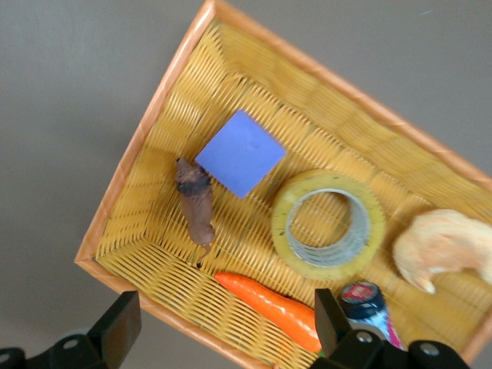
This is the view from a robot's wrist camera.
Okay so which is closer to the fingers, the yellow tape roll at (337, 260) or the yellow tray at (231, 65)?
1: the yellow tray
2: the yellow tape roll
2
